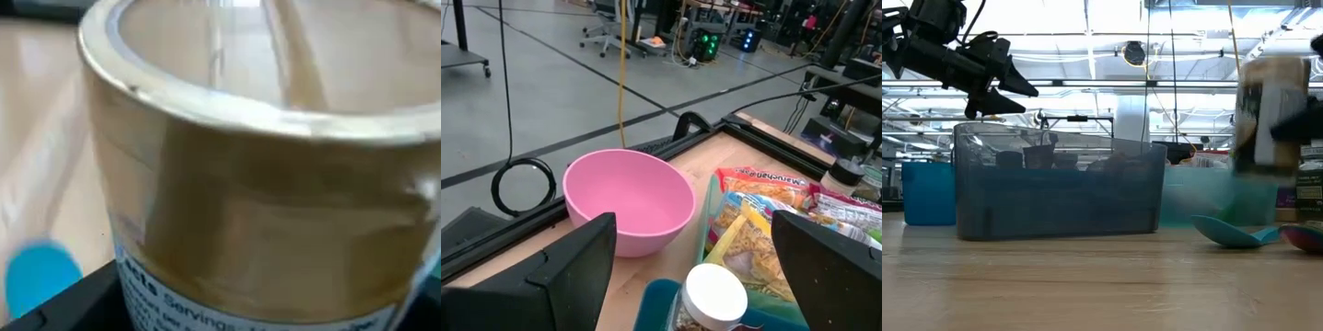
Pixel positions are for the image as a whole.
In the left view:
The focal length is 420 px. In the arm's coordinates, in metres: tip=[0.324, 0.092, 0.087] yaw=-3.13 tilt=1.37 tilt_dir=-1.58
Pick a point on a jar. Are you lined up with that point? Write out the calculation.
Jar: at (292, 186)
Going straight down, the gripper lands at: (251, 271)
Offset right in the image ~ -0.007 m, ignoring height (the point only appears right of the landing spot because of the viewpoint)
Offset up in the image ~ -0.045 m, ignoring height (the point only appears above the landing spot because of the viewpoint)
Image right, in the arm's axes = (cos(yaw), sin(yaw)) = (cos(-3.13), sin(-3.13)) = (-1.000, -0.012)
Image up, in the arm's axes = (-sin(yaw), cos(yaw)) = (0.012, -1.000)
Move = offset right * image right + offset up * image up = -0.007 * (-1.000, -0.012) + (-0.045) * (0.012, -1.000) = (0.006, 0.045) m
Target = tip + move = (0.324, 0.092) + (0.006, 0.045) = (0.330, 0.137) m
Distance to move = sqrt(0.006**2 + 0.045**2) = 0.045 m
Lined up (within 0.02 m)? 0.045 >= 0.02, so no
